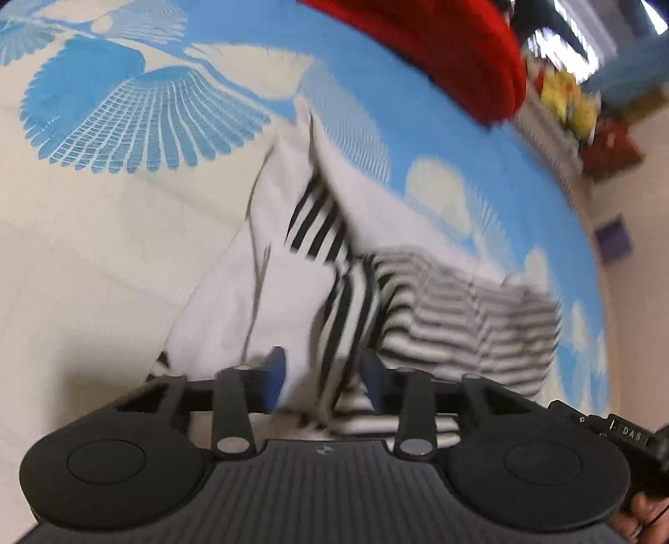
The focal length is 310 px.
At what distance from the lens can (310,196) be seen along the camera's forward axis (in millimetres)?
249

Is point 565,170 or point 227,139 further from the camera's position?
point 565,170

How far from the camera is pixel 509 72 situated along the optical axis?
472 millimetres

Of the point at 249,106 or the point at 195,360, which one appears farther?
the point at 249,106

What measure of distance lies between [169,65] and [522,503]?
36.8 cm

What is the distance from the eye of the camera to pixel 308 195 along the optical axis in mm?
249

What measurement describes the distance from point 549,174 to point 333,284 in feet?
3.93

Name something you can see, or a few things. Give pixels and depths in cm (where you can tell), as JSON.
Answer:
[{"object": "folded red cloth", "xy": [439, 45], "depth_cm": 48.2}, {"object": "small black-and-white striped garment", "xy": [439, 309]}]

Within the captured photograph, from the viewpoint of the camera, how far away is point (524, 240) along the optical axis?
52.7 centimetres

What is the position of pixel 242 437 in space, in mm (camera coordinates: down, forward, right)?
(36, 63, -19)

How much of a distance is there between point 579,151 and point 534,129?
1.135 feet

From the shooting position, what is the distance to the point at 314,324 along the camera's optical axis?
22.0 centimetres

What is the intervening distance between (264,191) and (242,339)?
0.12 m

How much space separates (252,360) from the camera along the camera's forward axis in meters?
0.19

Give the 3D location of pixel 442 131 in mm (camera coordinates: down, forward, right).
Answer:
(-266, 487, 206)

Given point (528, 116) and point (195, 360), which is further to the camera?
point (528, 116)

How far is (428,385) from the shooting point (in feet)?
0.29

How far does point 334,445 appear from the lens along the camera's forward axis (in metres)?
0.06
